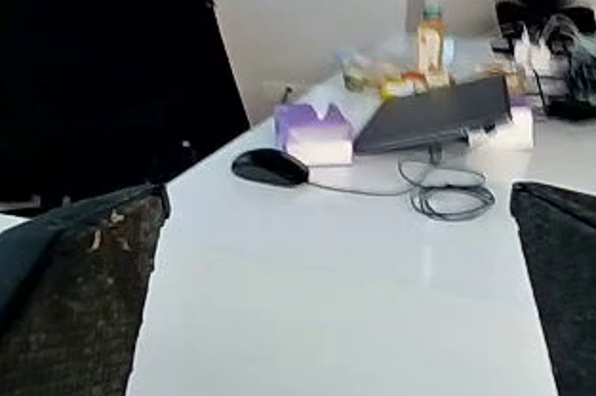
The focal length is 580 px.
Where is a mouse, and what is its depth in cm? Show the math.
Pixel: (269, 166)
Edges: (233, 167), (305, 167)
Span in pixels = 305 - 233 = 72 px
Physical span: about 9.1 cm
Distance from the camera = focal length * physical span / span in pixels = 580 * 9.1 / 72 = 73.3 cm
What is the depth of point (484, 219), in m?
0.643
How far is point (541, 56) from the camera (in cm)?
130.6
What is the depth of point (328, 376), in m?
0.395
